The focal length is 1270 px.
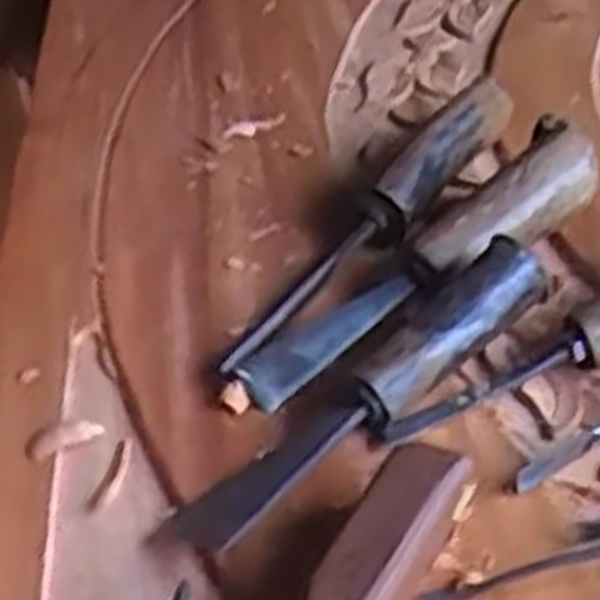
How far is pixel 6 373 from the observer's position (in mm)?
555

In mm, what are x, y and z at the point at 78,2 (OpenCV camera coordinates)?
(-146, -196, 871)

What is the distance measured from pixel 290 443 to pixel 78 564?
0.093 meters

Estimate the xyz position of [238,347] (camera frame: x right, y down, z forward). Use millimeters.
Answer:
(-27, 21, 552)

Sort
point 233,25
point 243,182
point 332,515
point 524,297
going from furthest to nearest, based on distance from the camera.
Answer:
point 233,25 → point 243,182 → point 524,297 → point 332,515

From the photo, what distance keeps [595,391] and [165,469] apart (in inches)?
6.93

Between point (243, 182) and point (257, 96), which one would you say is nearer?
point (243, 182)

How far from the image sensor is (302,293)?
584 millimetres

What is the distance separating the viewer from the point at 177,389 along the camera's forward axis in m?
0.543

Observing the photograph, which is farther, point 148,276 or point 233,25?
point 233,25

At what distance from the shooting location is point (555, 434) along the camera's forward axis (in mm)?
491

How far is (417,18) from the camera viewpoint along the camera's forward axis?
0.833 m

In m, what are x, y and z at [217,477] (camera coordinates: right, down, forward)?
(-0.032, 0.069, 0.495)

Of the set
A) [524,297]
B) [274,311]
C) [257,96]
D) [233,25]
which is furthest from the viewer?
[233,25]

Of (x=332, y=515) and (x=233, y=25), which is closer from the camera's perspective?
(x=332, y=515)

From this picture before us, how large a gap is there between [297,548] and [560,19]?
439mm

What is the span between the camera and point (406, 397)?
497 mm

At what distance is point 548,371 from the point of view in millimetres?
514

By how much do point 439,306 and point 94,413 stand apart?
0.499 feet

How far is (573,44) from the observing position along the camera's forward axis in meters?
0.760

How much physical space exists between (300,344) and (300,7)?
0.365m

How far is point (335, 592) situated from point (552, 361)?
0.496ft

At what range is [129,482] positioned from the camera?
1.643 feet
